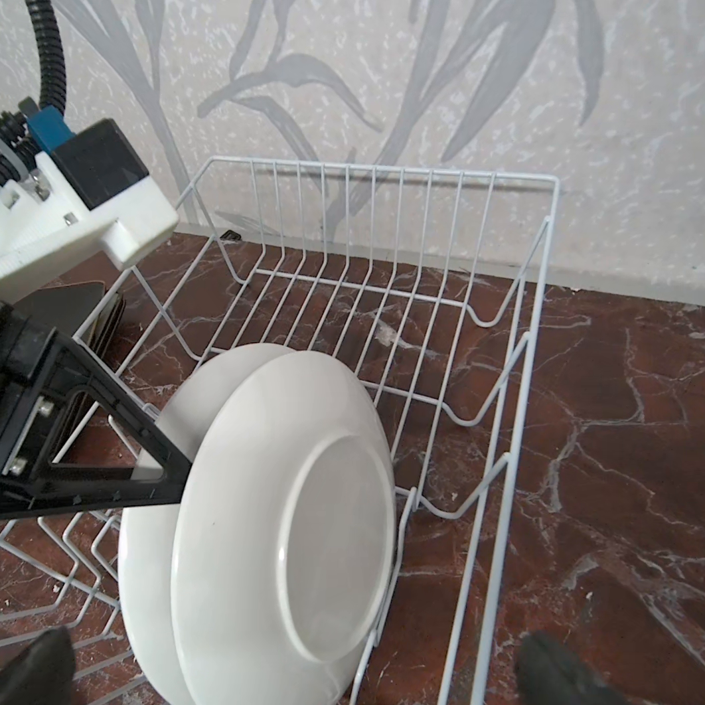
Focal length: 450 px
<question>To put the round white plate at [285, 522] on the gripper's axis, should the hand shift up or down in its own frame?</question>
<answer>Down</answer>
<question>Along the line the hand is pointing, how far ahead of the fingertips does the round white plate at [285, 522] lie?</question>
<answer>9.8 cm</answer>
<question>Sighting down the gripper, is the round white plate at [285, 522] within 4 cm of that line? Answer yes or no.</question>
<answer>No</answer>
